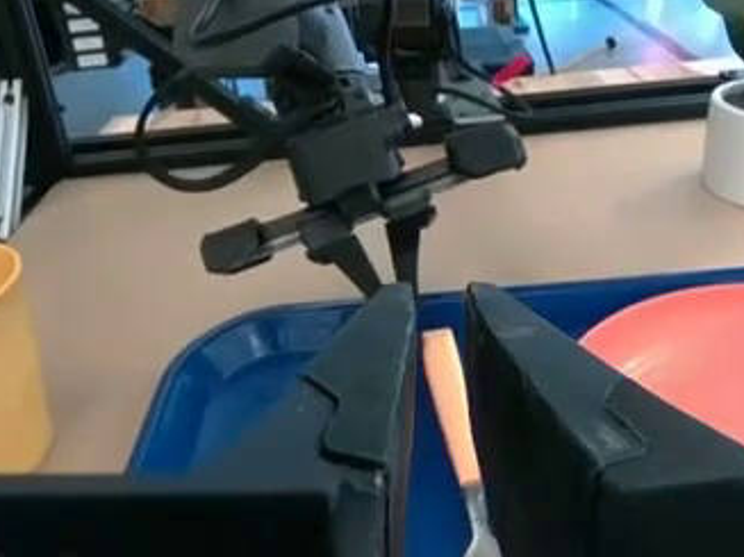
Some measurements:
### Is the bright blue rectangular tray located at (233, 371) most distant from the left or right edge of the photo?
right

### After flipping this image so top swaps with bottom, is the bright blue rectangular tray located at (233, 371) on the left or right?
left

